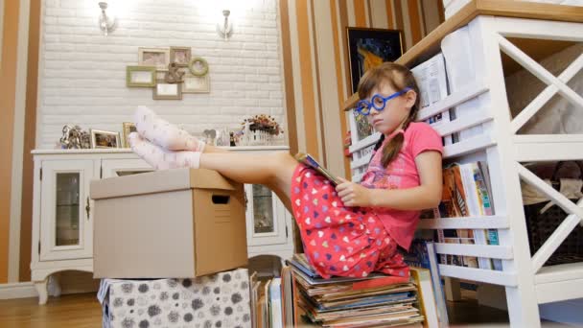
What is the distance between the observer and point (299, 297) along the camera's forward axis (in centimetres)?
134

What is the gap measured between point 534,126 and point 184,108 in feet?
8.13

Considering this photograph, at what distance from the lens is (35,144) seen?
9.51 feet

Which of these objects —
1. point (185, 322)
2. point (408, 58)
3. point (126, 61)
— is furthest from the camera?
point (126, 61)

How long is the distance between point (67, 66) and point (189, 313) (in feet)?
8.74

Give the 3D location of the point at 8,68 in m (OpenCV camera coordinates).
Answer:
(-2.05, -0.69, 2.93)

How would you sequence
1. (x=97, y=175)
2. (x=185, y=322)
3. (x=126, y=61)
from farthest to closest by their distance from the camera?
(x=126, y=61) → (x=97, y=175) → (x=185, y=322)

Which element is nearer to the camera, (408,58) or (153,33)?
(408,58)

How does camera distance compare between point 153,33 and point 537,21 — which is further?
point 153,33

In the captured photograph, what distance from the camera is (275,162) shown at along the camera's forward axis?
4.36 ft

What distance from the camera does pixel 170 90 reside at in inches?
124

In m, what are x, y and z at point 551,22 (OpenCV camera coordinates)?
(0.73, -0.40, 1.13)

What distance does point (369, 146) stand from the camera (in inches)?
63.9

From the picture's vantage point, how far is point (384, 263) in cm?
122

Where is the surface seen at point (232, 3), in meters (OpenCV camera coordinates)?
(-0.49, -1.34, 3.38)

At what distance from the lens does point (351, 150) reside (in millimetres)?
1760

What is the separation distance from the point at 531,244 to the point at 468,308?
0.49m

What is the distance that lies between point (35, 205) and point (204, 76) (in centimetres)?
150

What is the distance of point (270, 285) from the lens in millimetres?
1174

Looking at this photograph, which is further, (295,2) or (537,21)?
(295,2)

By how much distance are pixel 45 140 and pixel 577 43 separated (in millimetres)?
3167

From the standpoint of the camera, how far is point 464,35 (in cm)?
111

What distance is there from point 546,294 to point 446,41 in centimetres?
72
